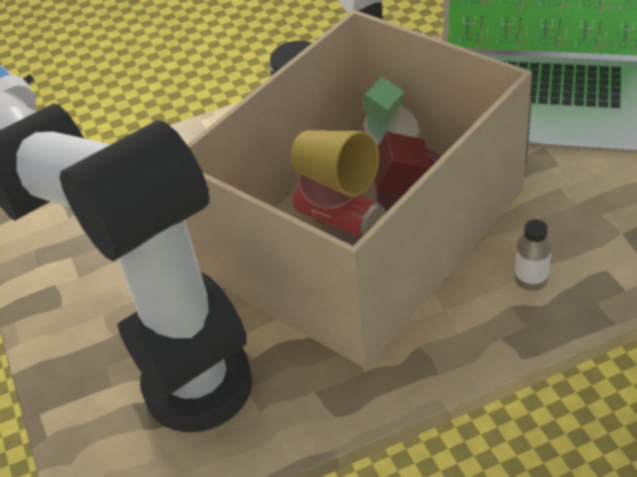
Depth check: which is nearer the camera, the block seen at (382, 100) or the laptop seen at (562, 64)? the block
Which would the camera see as farther away: the surface at (385, 72) or the surface at (173, 175)? the surface at (385, 72)
From this vantage point, how far off is the cube seen at (400, 162)? Roughly is fine. 1.4 metres
Is it the bottle seen at (532, 256) or the surface at (114, 202) that's closer to the camera? the surface at (114, 202)
How much depth separates the surface at (356, 332) from the surface at (383, 468)? Roughly is fine. 0.9 metres
Measure how much further back the surface at (592, 364) is relative to the surface at (614, 8). Roughly is fine. 0.6 metres
